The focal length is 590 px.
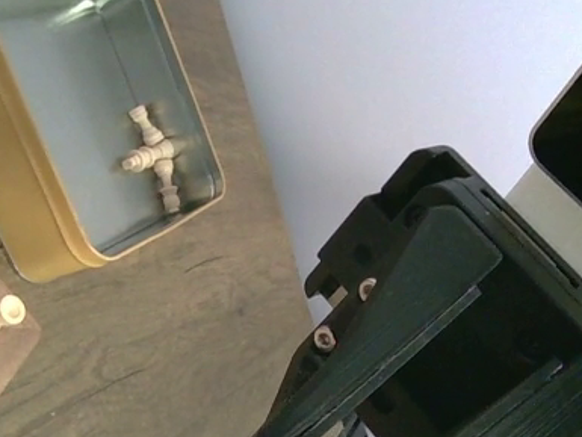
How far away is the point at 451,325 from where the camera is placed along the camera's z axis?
0.496 ft

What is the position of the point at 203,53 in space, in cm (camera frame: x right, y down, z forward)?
(-9.2, -17.2, 63.6)

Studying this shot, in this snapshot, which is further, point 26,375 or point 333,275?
point 26,375

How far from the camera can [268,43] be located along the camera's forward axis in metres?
0.756

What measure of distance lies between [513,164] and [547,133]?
23.12 inches

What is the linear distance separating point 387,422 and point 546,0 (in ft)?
2.010

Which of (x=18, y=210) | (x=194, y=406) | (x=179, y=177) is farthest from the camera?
(x=179, y=177)

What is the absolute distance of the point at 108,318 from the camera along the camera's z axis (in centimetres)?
39.6

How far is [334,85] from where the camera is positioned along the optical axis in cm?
73.4

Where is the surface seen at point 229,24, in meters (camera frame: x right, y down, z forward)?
(-0.079, -0.244, 0.770)

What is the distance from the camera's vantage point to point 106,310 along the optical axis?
15.62 inches

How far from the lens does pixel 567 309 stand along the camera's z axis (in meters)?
0.131

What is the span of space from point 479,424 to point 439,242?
0.134 feet

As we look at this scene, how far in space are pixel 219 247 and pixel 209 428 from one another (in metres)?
0.171

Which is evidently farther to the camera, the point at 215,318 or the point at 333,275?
the point at 215,318

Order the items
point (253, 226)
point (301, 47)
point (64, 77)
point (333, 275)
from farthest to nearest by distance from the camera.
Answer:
point (301, 47), point (253, 226), point (64, 77), point (333, 275)

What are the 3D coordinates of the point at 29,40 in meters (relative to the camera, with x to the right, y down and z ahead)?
(-0.176, -0.119, 0.402)

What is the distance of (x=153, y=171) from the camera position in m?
0.487

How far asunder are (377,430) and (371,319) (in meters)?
0.067

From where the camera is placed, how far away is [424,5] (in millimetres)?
691

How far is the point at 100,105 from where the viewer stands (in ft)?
1.476

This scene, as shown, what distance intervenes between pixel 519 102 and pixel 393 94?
0.139 metres
